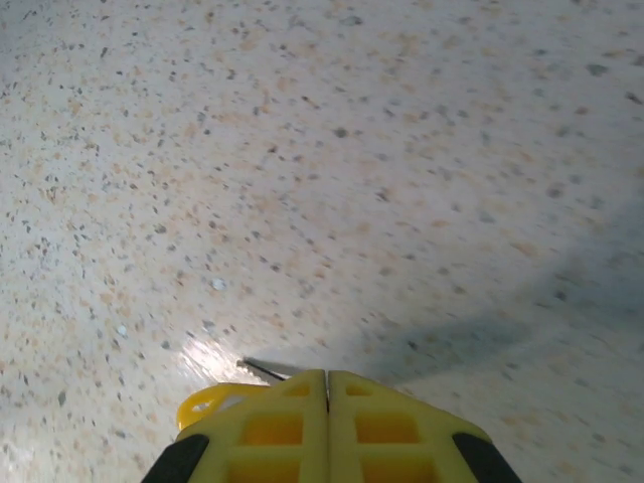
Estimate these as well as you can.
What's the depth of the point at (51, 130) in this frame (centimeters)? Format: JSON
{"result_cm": 15.6}
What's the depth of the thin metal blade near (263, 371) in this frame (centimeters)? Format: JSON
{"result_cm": 12.2}
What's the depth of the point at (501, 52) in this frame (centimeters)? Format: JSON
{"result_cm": 11.1}
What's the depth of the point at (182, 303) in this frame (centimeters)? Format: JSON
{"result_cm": 13.2}
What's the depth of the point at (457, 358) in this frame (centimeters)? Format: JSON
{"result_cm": 10.7}
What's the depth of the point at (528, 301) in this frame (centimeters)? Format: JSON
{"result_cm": 10.3}
